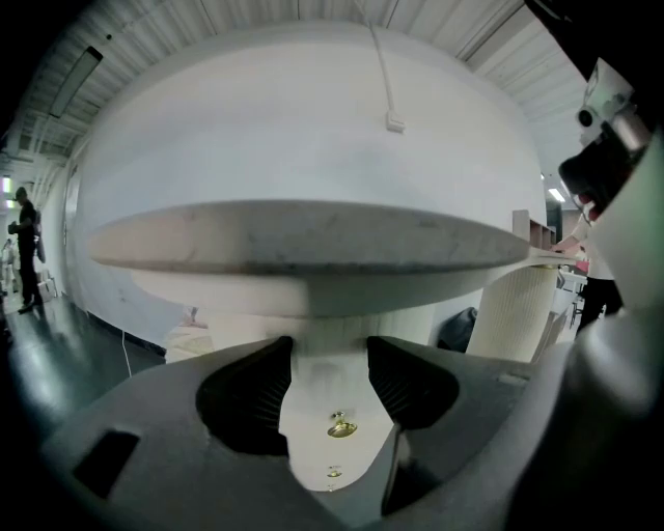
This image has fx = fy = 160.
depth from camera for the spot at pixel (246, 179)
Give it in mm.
576mm.
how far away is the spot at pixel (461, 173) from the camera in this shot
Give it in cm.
65.1cm.
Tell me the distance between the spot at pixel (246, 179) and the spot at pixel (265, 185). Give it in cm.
9.2cm.
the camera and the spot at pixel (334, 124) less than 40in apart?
Yep.
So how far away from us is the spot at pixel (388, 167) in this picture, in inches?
24.3in.
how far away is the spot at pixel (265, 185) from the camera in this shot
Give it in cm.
58.7cm.
